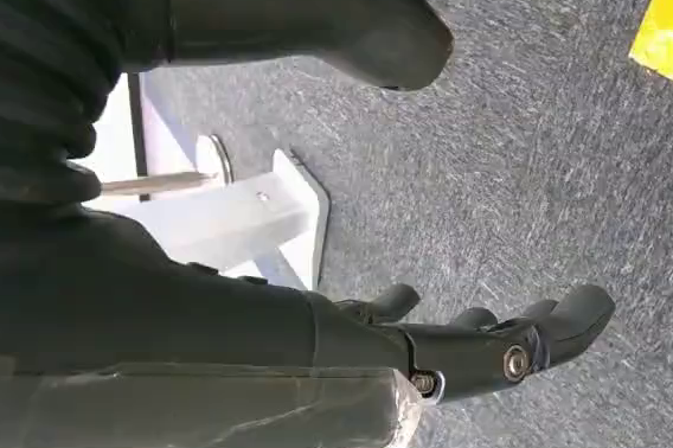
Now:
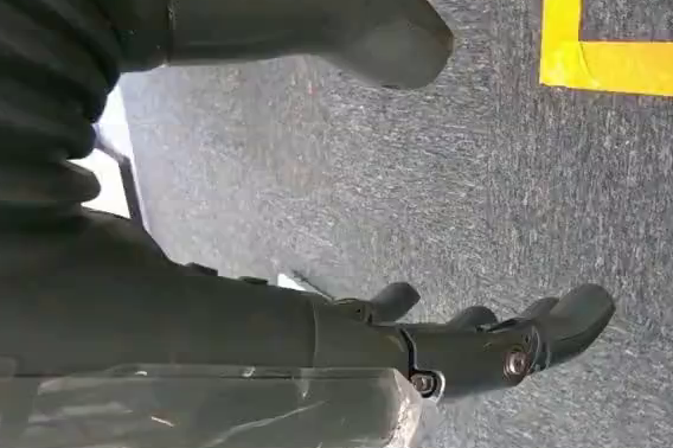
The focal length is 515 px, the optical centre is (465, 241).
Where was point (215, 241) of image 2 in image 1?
[212, 85]
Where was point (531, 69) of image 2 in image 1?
[624, 36]
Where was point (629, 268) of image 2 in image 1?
[657, 287]
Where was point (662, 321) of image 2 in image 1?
[672, 350]
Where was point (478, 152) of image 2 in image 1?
[530, 104]
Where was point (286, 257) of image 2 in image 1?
[287, 133]
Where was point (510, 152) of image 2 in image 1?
[567, 119]
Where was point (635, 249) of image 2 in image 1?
[671, 272]
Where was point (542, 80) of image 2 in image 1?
[632, 53]
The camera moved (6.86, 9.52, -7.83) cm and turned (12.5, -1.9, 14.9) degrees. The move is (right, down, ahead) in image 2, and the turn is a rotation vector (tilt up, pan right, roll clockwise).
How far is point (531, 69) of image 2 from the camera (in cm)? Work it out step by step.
In image 1: (624, 36)
Lens distortion: small
Without the rotation = (624, 36) rotated by (-12.5, 1.9, -14.9) degrees = (591, 122)
Shift in x = 591 - 531 = 60 px
Pixels from centre = 591 - 465 = 126 px
Depth = (focal length * move right - pixels from centre * move ahead) / shift = (515 * 6.86 - 126 * (-7.83)) / 60 = (3532.9 - (-986.58)) / 60 = 4519.48 / 60 = 75.3 cm
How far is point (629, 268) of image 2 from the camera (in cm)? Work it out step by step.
In image 1: (657, 287)
Lens distortion: small
Without the rotation = (657, 287) rotated by (-12.5, 1.9, -14.9) degrees = (704, 348)
Shift in y = 348 - 268 = 80 px
Pixels from centre = 348 - 241 = 107 px
Depth = (focal length * move down - pixels from centre * move ahead) / shift = (515 * 9.52 - 107 * (-7.83)) / 80 = (4902.8 - (-837.81)) / 80 = 5740.61 / 80 = 71.8 cm
